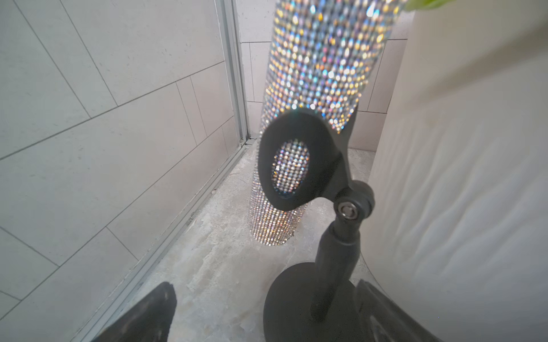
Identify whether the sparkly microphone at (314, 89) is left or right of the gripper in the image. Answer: right
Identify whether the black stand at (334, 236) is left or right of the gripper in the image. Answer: right
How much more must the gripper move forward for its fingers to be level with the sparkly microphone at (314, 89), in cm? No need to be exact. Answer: about 2 centimeters
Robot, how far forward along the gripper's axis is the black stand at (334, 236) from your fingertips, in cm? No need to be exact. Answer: about 2 centimeters
